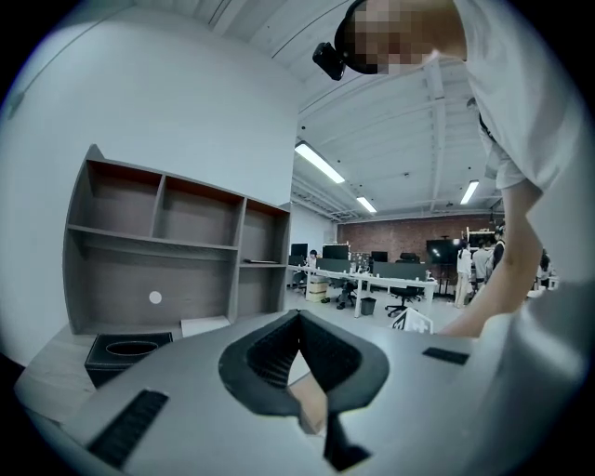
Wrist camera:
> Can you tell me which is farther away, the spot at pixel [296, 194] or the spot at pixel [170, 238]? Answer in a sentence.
It's the spot at pixel [296, 194].
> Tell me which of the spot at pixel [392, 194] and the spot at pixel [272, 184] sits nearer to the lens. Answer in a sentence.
That's the spot at pixel [272, 184].
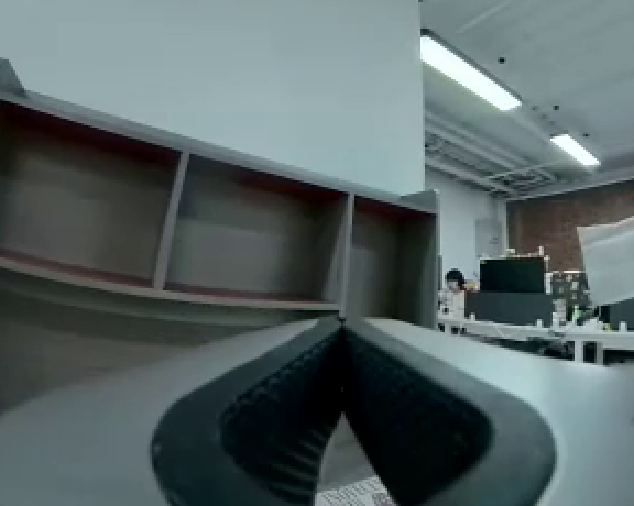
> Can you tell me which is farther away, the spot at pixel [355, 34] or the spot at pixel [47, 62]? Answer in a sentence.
It's the spot at pixel [355, 34].
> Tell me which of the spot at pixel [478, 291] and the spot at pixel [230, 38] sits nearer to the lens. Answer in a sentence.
That's the spot at pixel [230, 38].
